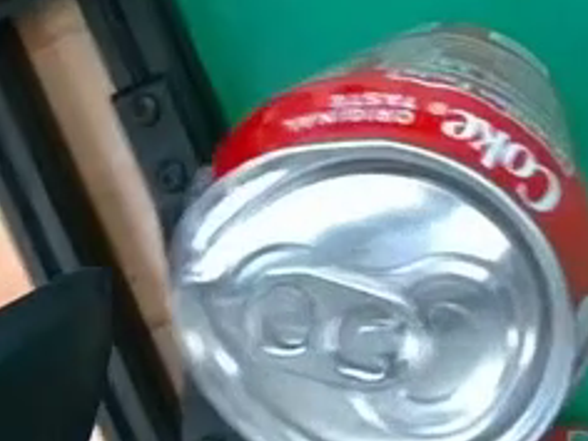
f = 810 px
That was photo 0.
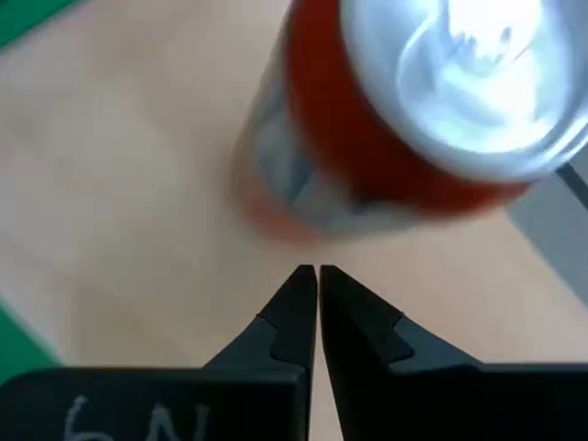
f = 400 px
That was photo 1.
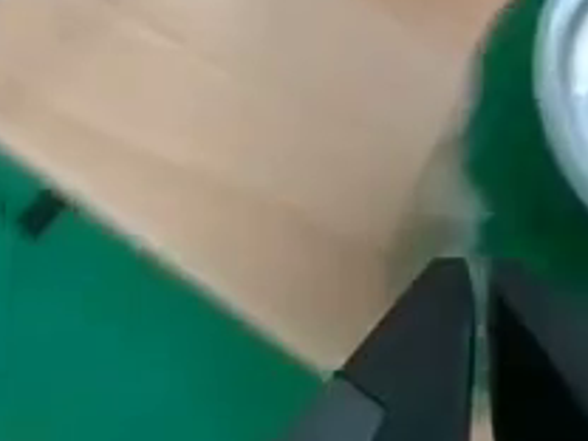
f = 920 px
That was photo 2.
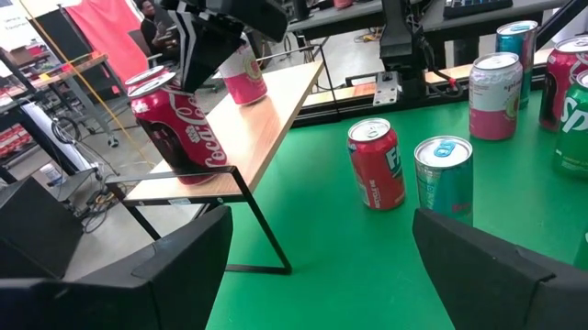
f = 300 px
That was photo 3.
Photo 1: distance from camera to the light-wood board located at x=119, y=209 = 0.164m
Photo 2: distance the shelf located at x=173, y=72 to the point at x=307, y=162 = 0.042m
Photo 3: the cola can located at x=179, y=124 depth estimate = 0.306m
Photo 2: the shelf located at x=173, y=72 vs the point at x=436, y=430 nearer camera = the point at x=436, y=430
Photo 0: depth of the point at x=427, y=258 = 0.104m
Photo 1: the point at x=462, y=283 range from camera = 0.201m
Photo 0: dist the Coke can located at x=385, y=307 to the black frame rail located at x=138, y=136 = 0.131m
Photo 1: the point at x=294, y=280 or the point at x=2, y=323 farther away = the point at x=2, y=323
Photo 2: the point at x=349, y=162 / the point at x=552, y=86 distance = 0.130m
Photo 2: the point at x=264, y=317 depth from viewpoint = 0.226m
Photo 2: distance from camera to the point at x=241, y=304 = 0.226m
